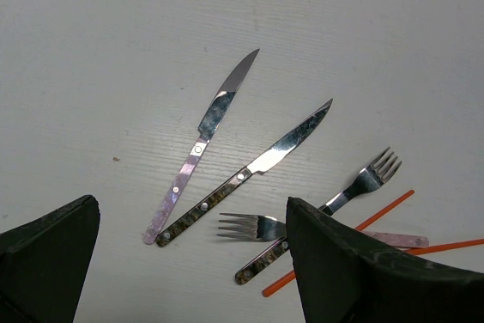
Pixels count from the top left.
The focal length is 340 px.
fingertips to the dark-handled knife @ x=281, y=149 under 500mm?
A: Yes B: No
A: Yes
